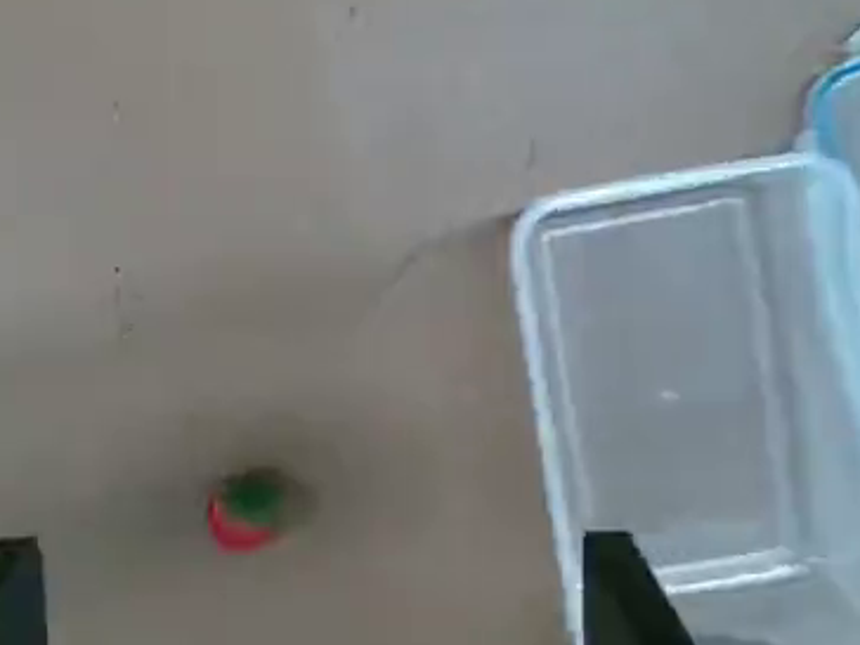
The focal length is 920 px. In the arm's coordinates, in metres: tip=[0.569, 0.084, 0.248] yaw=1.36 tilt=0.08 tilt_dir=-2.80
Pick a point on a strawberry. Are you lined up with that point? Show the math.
Strawberry: at (246, 513)
Where the gripper would land: (377, 317)
Offset right in the picture ~ -0.058 m
Offset up in the picture ~ -0.086 m
Picture right, in the arm's axes = (cos(yaw), sin(yaw)) = (cos(1.36), sin(1.36)) = (0.209, 0.978)
Picture up, in the arm's axes = (-sin(yaw), cos(yaw)) = (-0.978, 0.209)
Move = offset right * picture right + offset up * picture up = -0.058 * (0.209, 0.978) + (-0.086) * (-0.978, 0.209) = (0.072, -0.075) m
Goal = tip + move = (0.569, 0.084) + (0.072, -0.075) = (0.641, 0.009) m
Distance to move = sqrt(0.072**2 + (-0.075)**2) = 0.104 m
Lined up (within 0.02 m)? 0.104 >= 0.02, so no
